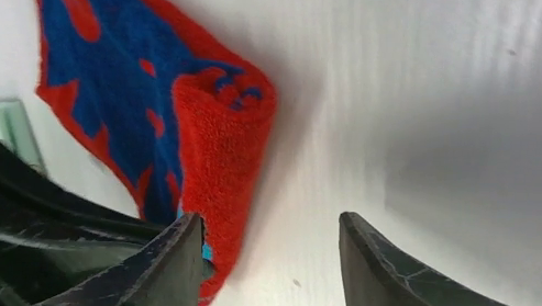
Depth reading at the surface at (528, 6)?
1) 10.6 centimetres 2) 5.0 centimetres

1

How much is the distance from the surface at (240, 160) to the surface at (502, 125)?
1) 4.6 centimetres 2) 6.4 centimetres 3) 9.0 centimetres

3

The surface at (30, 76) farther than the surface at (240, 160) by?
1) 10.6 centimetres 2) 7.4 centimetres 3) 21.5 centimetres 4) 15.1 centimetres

3

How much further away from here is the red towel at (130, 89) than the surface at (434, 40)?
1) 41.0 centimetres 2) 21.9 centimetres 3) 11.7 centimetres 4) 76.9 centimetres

3

